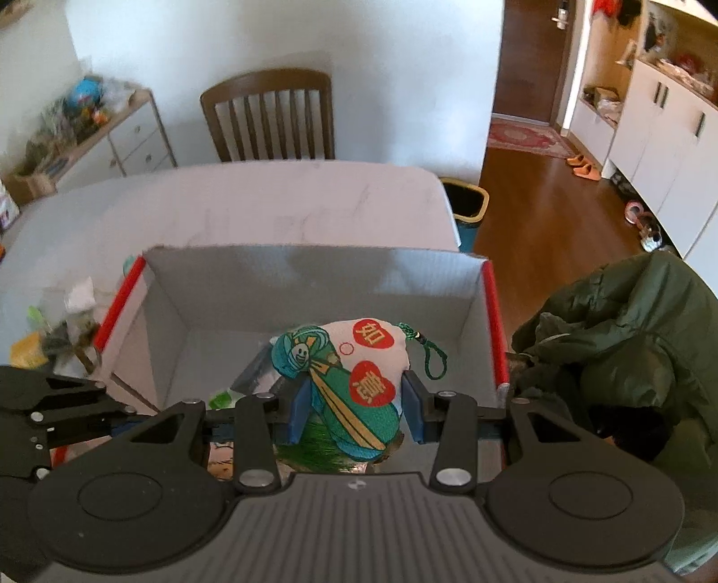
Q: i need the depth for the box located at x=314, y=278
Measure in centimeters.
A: Roughly 25.4 centimeters.
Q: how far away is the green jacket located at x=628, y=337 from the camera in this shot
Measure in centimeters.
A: Looks like 39.7 centimeters.
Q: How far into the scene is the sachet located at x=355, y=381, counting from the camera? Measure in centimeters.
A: 13.6 centimeters from the camera.
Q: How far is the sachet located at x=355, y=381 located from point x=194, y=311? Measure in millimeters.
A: It's about 224 millimeters.
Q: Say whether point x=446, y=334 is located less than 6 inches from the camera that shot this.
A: no
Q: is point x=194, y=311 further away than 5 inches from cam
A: yes
